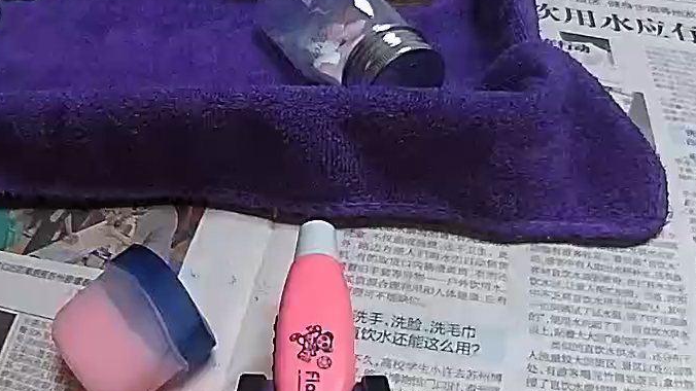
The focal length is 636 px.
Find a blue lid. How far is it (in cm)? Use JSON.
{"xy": [173, 305], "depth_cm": 15.1}
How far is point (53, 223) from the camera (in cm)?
19.8
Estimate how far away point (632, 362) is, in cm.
15.3
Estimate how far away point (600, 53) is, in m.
0.24
